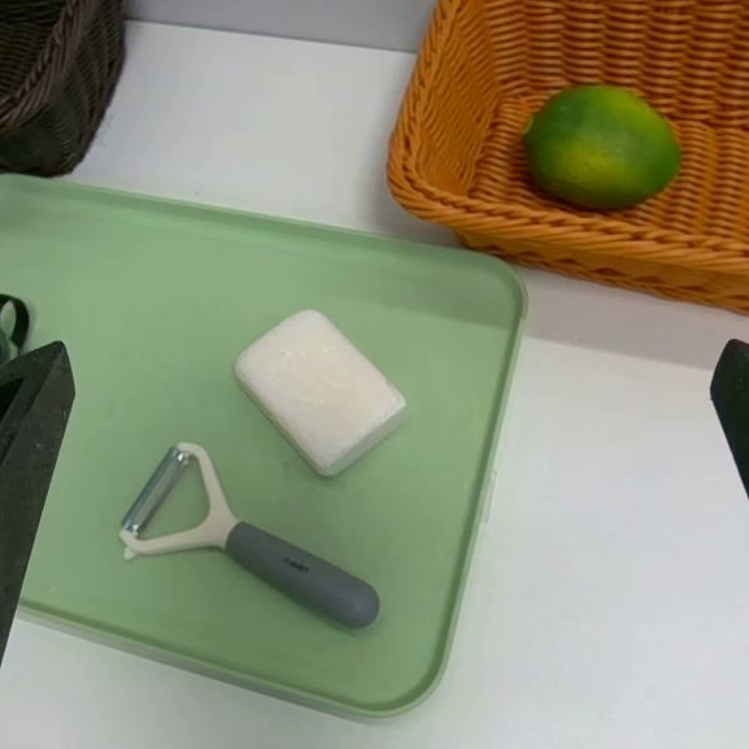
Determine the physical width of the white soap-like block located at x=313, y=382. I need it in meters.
0.061 m.
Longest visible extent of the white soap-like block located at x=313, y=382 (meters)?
0.088 m.
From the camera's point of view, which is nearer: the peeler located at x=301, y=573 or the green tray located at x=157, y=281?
The peeler.
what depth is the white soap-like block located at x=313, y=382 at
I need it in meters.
0.458 m.
